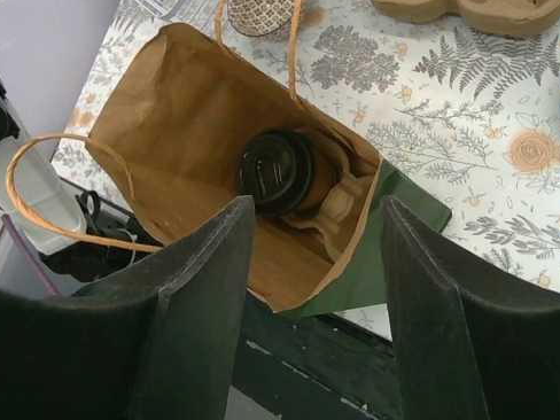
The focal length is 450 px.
how far from the bag at pixel (183, 113) are the gripper tips right now
[cm] Use a full sentence. The bag at pixel (183, 113) lies roughly 27.4 cm from the fingertips.
